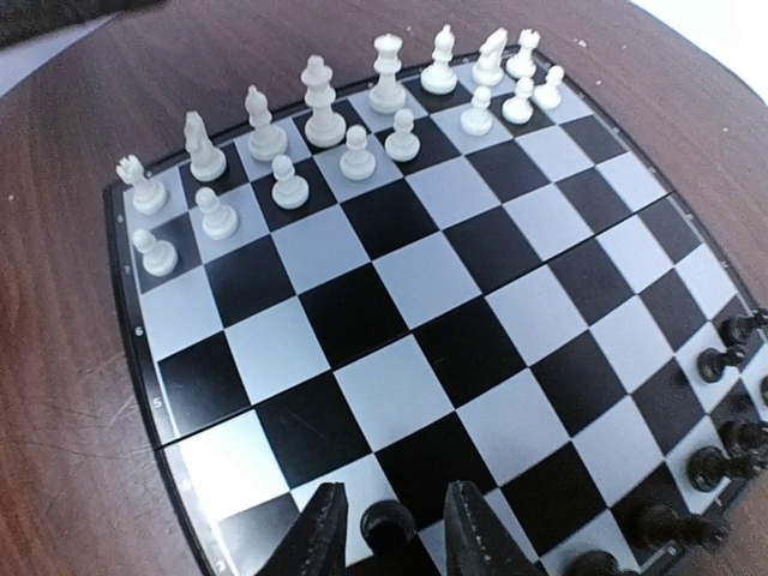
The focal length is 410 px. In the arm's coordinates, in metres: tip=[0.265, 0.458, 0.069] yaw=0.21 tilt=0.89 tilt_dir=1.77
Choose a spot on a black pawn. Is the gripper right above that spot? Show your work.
Black pawn: at (713, 360)
Going straight down, the gripper lands at: (395, 498)
Error right in the image: about 0.138 m
Error up in the image: about 0.039 m
Image right, in the arm's axes = (cos(yaw), sin(yaw)) = (cos(0.21), sin(0.21)) = (0.978, 0.208)
Image up, in the arm's axes = (-sin(yaw), cos(yaw)) = (-0.208, 0.978)
Move = error right * image right + error up * image up = 0.138 * (0.978, 0.208) + 0.039 * (-0.208, 0.978) = (0.127, 0.067) m
Target = tip + move = (0.265, 0.458) + (0.127, 0.067) = (0.392, 0.525) m
Length of the move = sqrt(0.127^2 + 0.067^2) = 0.144 m
Lined up (within 0.02 m)? 0.144 >= 0.02, so no
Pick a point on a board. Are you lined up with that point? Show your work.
Board: at (489, 312)
Going straight down, the gripper lands at: (395, 498)
Error right in the image: about 0.036 m
Error up in the image: about 0.066 m
Image right, in the arm's axes = (cos(yaw), sin(yaw)) = (cos(0.21), sin(0.21)) = (0.978, 0.208)
Image up, in the arm's axes = (-sin(yaw), cos(yaw)) = (-0.208, 0.978)
Move = error right * image right + error up * image up = 0.036 * (0.978, 0.208) + 0.066 * (-0.208, 0.978) = (0.021, 0.072) m
Target = tip + move = (0.265, 0.458) + (0.021, 0.072) = (0.286, 0.530) m
Length of the move = sqrt(0.021^2 + 0.072^2) = 0.075 m
Lined up (within 0.02 m)? 0.075 >= 0.02, so no
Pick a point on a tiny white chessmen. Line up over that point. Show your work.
Tiny white chessmen: at (150, 195)
Going straight down, the gripper lands at: (395, 498)
Error right in the image: about -0.111 m
Error up in the image: about 0.120 m
Image right, in the arm's axes = (cos(yaw), sin(yaw)) = (cos(0.21), sin(0.21)) = (0.978, 0.208)
Image up, in the arm's axes = (-sin(yaw), cos(yaw)) = (-0.208, 0.978)
Move = error right * image right + error up * image up = -0.111 * (0.978, 0.208) + 0.120 * (-0.208, 0.978) = (-0.134, 0.094) m
Target = tip + move = (0.265, 0.458) + (-0.134, 0.094) = (0.131, 0.552) m
Length of the move = sqrt((-0.134)^2 + 0.094^2) = 0.164 m
Lined up already (within 0.02 m)? 0.164 >= 0.02, so no
